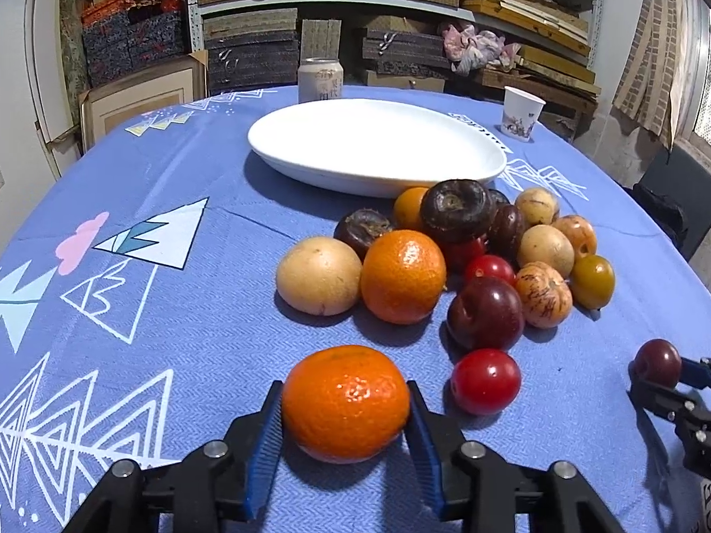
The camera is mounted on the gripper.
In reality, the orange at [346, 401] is 4 cm wide.
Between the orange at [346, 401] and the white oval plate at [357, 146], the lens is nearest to the orange.
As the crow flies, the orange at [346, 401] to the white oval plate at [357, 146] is 30 cm.
